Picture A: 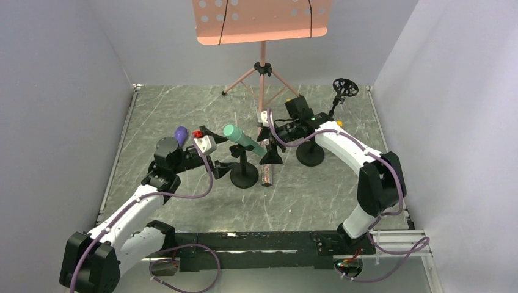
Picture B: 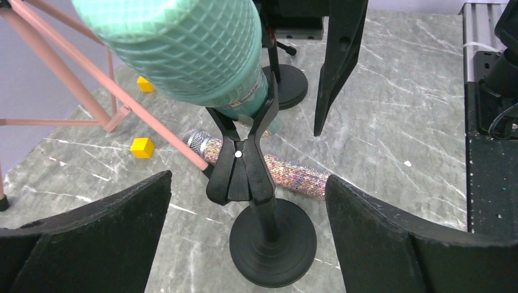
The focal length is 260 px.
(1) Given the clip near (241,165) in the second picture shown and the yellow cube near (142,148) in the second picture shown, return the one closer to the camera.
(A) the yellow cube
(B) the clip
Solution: (B)
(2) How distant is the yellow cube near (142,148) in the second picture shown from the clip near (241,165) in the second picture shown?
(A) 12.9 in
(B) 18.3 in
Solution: (A)
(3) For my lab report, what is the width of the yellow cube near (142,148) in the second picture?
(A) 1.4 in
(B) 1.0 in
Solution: (A)
